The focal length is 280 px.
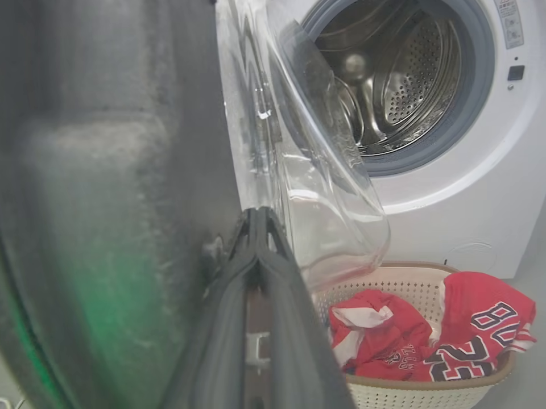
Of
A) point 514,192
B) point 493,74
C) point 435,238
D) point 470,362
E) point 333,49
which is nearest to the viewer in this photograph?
point 470,362

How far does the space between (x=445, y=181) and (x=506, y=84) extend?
0.616 ft

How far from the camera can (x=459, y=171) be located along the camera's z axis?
1.721 ft

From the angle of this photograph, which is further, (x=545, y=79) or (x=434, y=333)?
(x=434, y=333)

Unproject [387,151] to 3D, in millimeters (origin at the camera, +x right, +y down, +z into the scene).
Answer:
(228, -106, 552)

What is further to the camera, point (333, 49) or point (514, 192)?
point (333, 49)

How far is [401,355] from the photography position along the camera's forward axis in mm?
484

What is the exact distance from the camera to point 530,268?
2.226ft

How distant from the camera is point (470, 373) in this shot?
367 mm

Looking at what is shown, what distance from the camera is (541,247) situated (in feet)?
2.381

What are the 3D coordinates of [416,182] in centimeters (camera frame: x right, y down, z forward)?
(28.3, -4.3, 54.8)

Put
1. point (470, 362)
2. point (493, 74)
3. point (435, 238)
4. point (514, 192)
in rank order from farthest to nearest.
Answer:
point (435, 238) → point (514, 192) → point (493, 74) → point (470, 362)

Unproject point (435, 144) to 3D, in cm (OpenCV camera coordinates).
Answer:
(30.1, -11.2, 50.7)

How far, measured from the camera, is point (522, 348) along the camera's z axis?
38.7 centimetres

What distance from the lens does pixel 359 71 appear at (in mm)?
798

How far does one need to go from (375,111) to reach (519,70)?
1.447ft

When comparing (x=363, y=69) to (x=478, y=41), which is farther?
(x=363, y=69)

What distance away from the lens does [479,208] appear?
0.542 metres

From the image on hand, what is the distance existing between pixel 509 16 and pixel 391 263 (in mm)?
455

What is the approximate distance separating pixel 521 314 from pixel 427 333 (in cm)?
17.6

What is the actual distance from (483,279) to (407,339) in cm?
17.9

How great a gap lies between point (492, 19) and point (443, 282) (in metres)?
0.427

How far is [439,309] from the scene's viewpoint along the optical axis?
559mm
